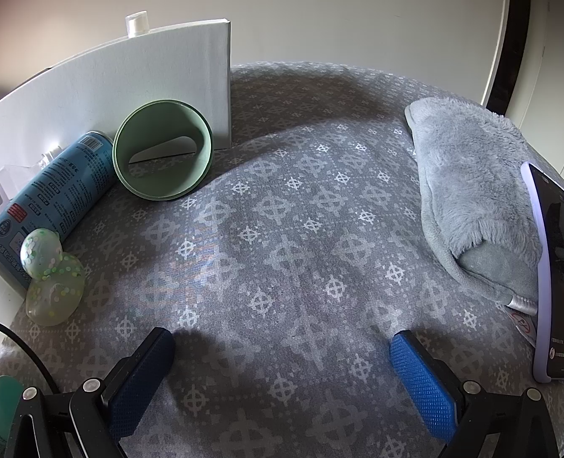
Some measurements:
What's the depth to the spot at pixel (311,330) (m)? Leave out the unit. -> 0.120
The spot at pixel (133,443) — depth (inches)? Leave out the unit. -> 2.8
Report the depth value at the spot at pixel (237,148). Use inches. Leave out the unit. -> 8.8
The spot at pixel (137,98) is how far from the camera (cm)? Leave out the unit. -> 16.8
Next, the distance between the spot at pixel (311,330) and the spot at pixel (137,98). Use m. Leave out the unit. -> 0.212
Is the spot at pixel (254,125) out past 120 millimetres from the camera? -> yes
